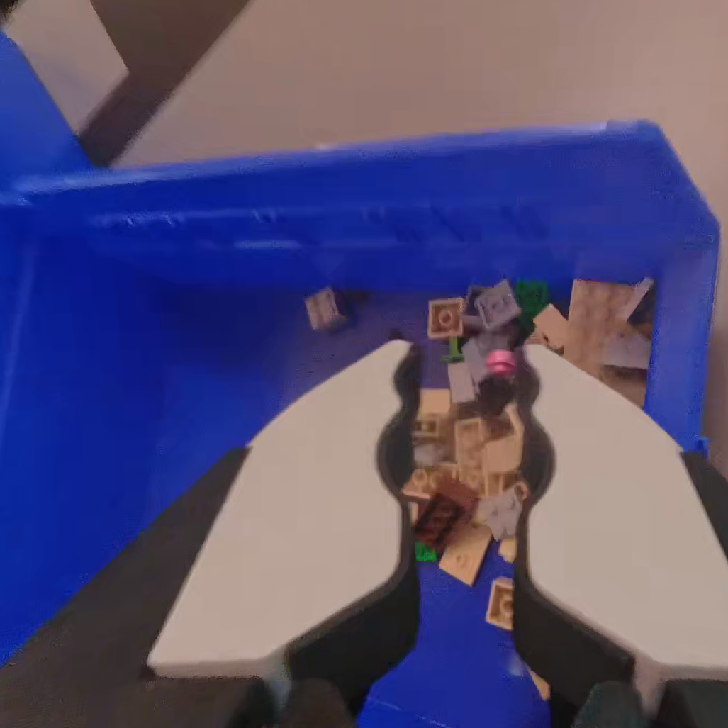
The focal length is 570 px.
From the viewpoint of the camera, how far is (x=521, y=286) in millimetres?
221

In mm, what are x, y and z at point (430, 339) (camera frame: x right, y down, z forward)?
(33, -10, 258)

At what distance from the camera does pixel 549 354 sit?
0.377 feet

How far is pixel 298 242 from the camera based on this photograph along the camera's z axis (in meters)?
0.240

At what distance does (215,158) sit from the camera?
1.175 feet

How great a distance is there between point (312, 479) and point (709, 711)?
0.194 ft

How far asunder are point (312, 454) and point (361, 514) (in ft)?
0.054

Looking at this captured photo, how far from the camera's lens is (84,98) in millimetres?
442

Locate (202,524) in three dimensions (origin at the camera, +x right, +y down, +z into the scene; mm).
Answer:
(-21, 22, 83)

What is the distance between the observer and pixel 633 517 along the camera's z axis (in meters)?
0.074

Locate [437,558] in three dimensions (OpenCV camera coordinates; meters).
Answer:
(0.033, 0.084, 0.239)

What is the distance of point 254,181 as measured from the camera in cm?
19.9

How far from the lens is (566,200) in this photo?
0.513 feet

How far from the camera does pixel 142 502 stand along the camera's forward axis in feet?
1.118
